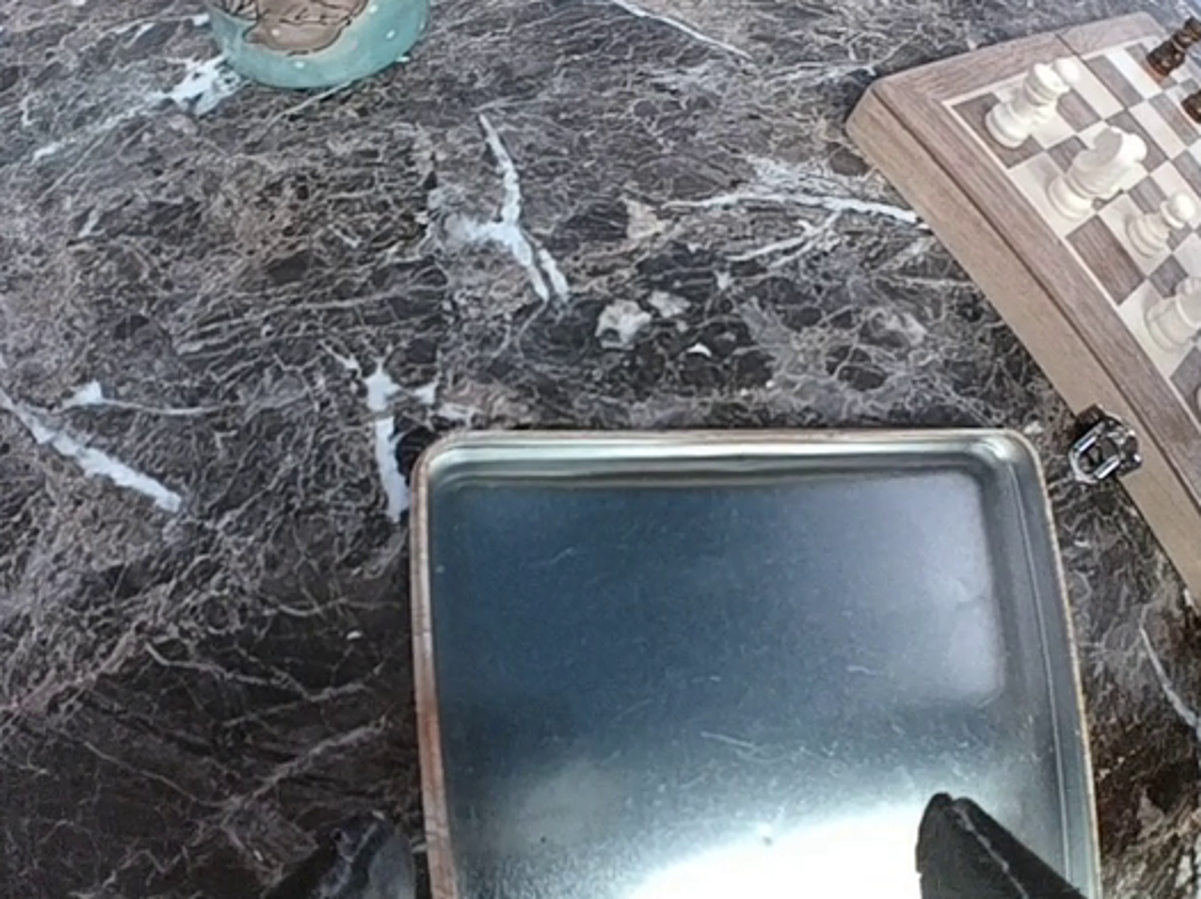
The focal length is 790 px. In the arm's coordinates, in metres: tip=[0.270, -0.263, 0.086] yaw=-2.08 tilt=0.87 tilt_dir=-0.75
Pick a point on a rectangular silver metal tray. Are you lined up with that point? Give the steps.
Rectangular silver metal tray: at (717, 653)
Where the gripper would land, going straight down: (573, 819)
Error right in the image ~ 0.034 m
Error up in the image ~ 0.038 m
Image right, in the arm's axes = (cos(yaw), sin(yaw)) = (cos(-2.08), sin(-2.08)) = (-0.487, -0.873)
Image up, in the arm's axes = (-sin(yaw), cos(yaw)) = (0.873, -0.487)
Move = error right * image right + error up * image up = 0.034 * (-0.487, -0.873) + 0.038 * (0.873, -0.487) = (0.017, -0.048) m
Goal = tip + move = (0.270, -0.263) + (0.017, -0.048) = (0.287, -0.311) m
Length of the move = sqrt(0.017**2 + (-0.048)**2) = 0.051 m
Lined up (within 0.02 m)? 0.051 >= 0.02, so no
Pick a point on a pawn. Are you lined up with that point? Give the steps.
Pawn: at (1149, 229)
Where the gripper would land, going straight down: (573, 819)
Error right in the image ~ 0.201 m
Error up in the image ~ 0.180 m
Image right, in the arm's axes = (cos(yaw), sin(yaw)) = (cos(-2.08), sin(-2.08)) = (-0.487, -0.873)
Image up, in the arm's axes = (-sin(yaw), cos(yaw)) = (0.873, -0.487)
Move = error right * image right + error up * image up = 0.201 * (-0.487, -0.873) + 0.180 * (0.873, -0.487) = (0.059, -0.263) m
Goal = tip + move = (0.270, -0.263) + (0.059, -0.263) = (0.329, -0.526) m
Length of the move = sqrt(0.059**2 + (-0.263)**2) = 0.270 m
Lined up (within 0.02 m)? 0.270 >= 0.02, so no
